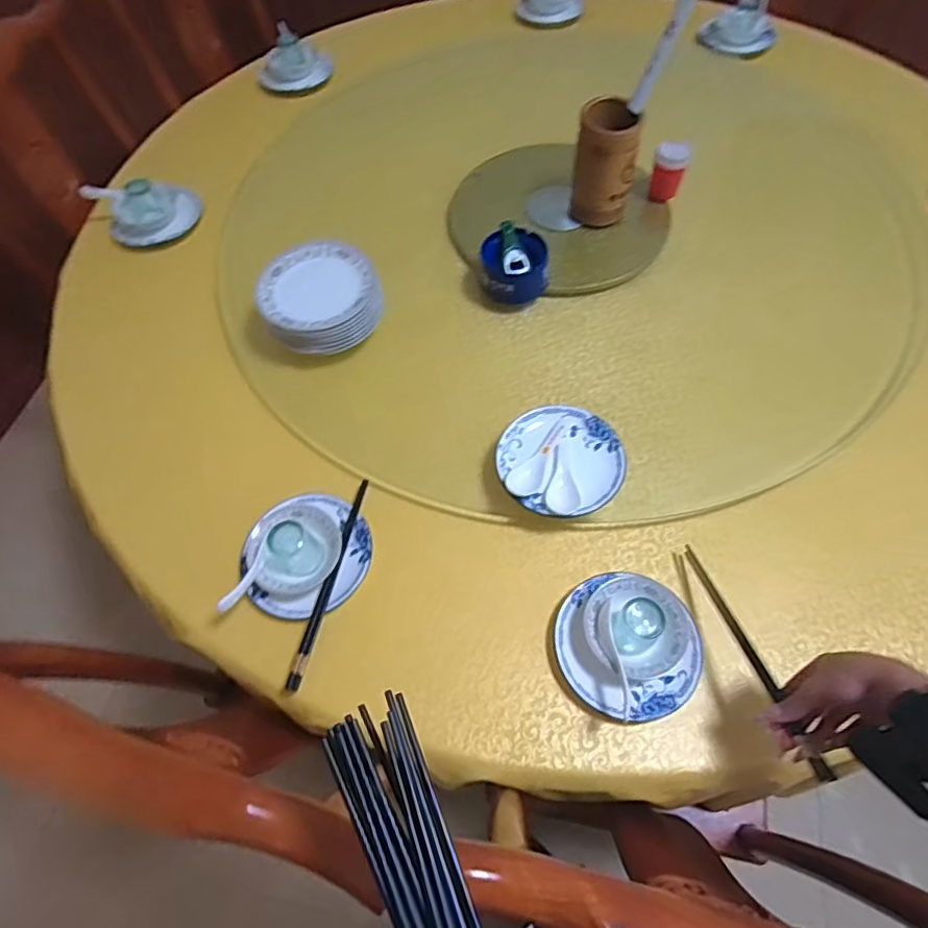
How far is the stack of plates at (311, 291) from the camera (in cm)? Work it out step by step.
Edges: (254, 298), (383, 298)
Physical size ≈ 19.3 cm
Size in the image = 383 − 254 = 129 px
Focal length ≈ 580 px
Depth = focal length × physical size ÷ size in the image = 580 × 19.3 ÷ 129 = 86.8 cm
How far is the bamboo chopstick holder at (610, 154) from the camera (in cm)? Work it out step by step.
Edges: (615, 96), (596, 228)
Physical size ≈ 21.2 cm
Size in the image = √((615 − 596)² + (228 − 96)²) = 133 px
Depth = focal length × physical size ÷ size in the image = 580 × 21.2 ÷ 133 = 92.5 cm
